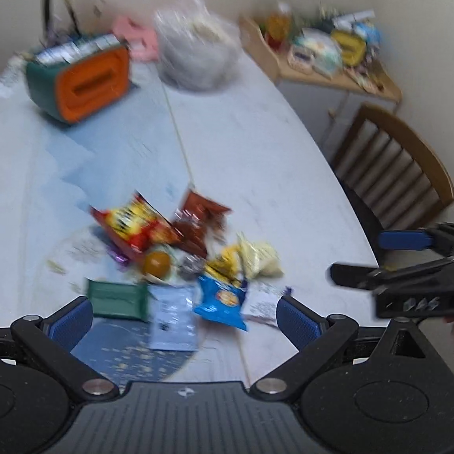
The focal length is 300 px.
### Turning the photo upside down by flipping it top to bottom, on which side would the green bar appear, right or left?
left

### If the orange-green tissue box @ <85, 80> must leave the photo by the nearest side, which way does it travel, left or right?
left

